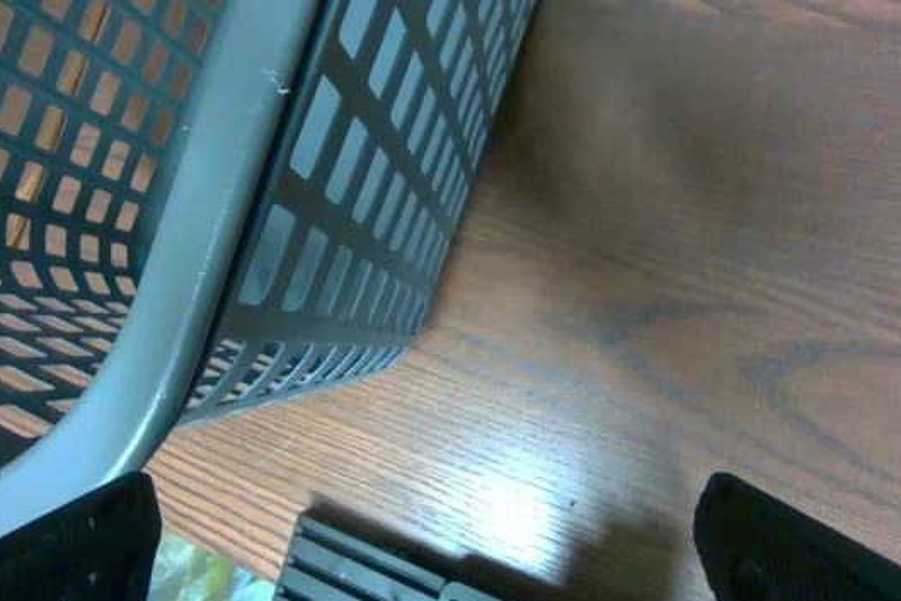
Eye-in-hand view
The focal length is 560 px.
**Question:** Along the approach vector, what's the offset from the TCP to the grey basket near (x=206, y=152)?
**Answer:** 36 millimeters

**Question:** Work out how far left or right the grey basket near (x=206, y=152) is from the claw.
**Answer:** 41 millimeters to the left

